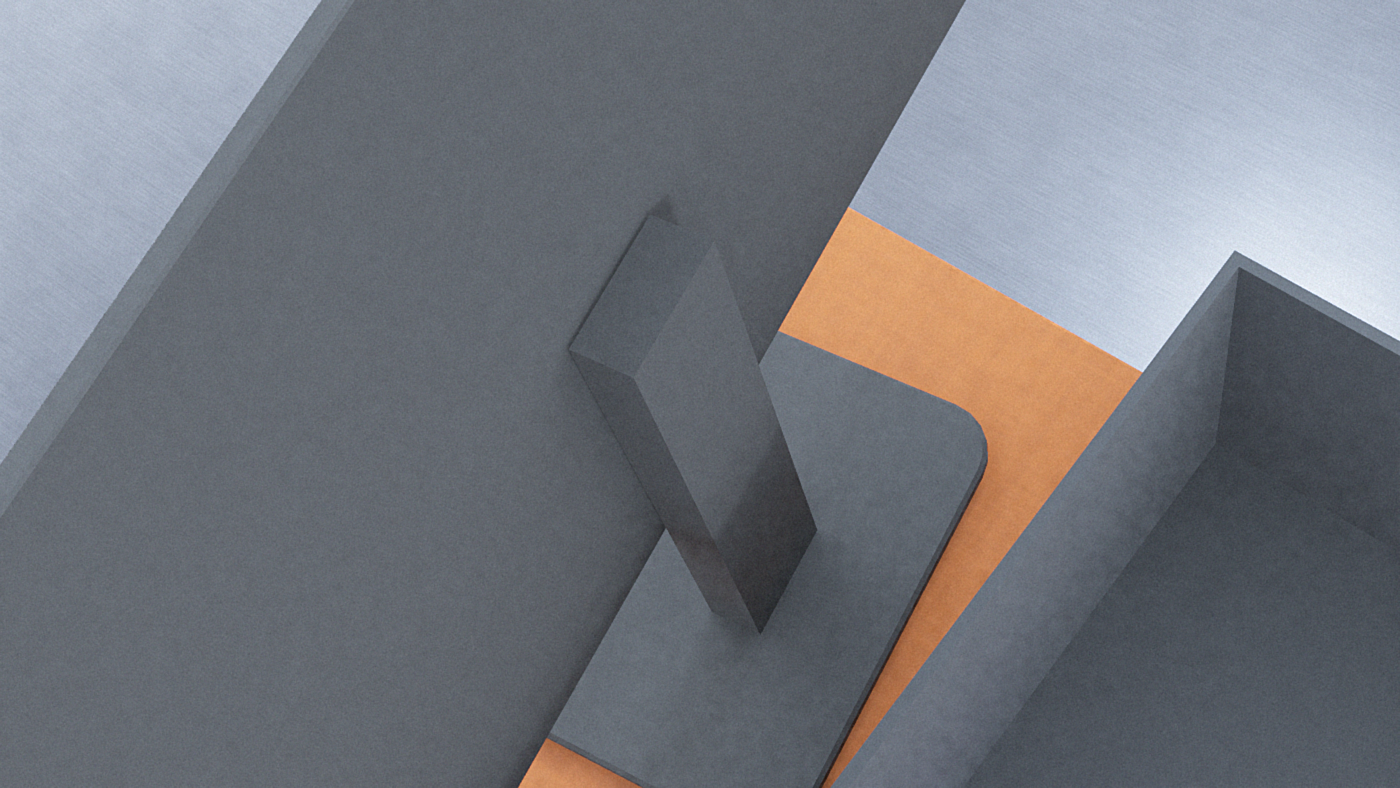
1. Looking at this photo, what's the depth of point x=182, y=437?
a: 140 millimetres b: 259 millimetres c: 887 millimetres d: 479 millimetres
d
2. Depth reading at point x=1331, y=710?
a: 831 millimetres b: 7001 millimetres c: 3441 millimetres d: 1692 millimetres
a
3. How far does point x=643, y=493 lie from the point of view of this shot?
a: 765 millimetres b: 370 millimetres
a
